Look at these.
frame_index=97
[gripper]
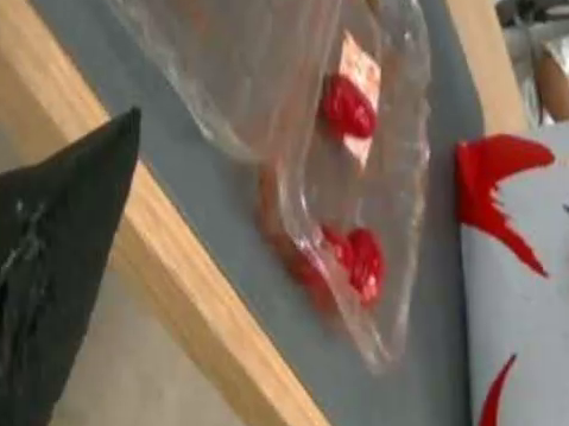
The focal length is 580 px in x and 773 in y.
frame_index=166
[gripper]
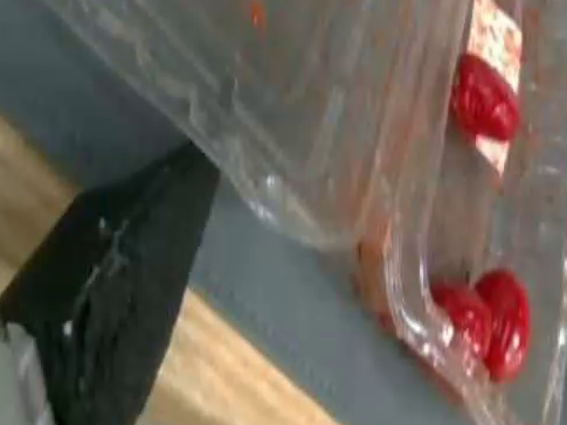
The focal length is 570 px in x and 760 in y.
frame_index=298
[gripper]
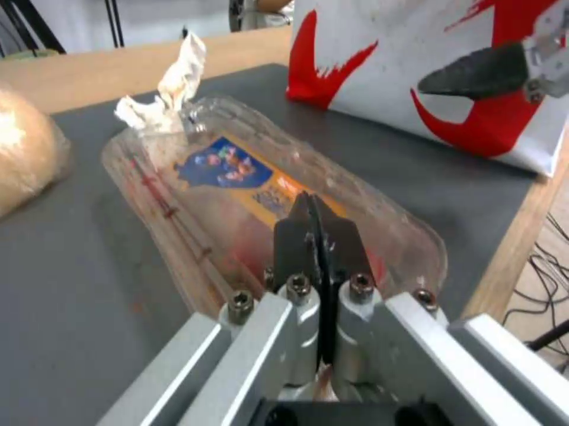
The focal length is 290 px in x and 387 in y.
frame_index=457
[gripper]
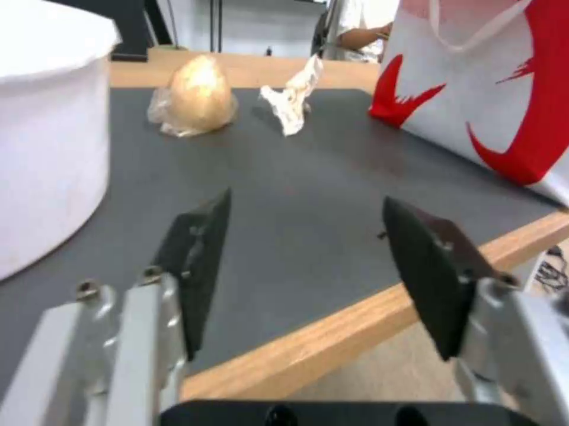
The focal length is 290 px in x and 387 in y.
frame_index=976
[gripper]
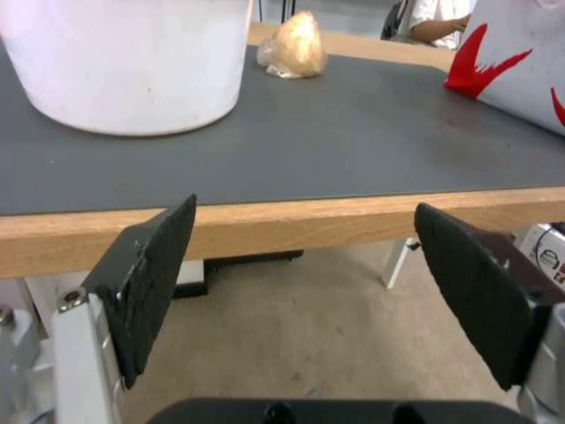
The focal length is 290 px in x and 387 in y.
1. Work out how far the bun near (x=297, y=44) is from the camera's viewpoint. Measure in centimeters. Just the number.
38.4
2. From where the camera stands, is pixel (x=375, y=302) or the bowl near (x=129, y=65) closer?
bowl near (x=129, y=65)
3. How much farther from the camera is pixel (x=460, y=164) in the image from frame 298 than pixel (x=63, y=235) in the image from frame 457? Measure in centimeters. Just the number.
9.6
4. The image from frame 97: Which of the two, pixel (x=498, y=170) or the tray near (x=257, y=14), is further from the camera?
pixel (x=498, y=170)
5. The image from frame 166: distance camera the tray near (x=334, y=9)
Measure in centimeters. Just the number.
16.2
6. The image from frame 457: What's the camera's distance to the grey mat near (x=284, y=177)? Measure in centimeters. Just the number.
29.8
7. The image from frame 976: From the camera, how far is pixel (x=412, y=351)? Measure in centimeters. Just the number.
107.9
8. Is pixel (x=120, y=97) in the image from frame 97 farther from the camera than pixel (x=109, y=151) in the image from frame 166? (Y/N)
Y.
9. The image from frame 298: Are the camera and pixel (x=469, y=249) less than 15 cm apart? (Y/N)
N.
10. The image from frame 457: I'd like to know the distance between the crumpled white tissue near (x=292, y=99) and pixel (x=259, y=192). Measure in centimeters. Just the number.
17.2
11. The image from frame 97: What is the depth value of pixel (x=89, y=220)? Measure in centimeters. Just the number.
10.4
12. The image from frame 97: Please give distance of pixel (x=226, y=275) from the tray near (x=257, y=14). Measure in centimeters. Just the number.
8.7
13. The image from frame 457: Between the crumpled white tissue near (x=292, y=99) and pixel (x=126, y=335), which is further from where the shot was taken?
crumpled white tissue near (x=292, y=99)
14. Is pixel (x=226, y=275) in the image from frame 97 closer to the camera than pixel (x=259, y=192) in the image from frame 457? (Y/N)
Y.
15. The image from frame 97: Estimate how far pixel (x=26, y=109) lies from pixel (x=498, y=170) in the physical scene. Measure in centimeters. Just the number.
39.3
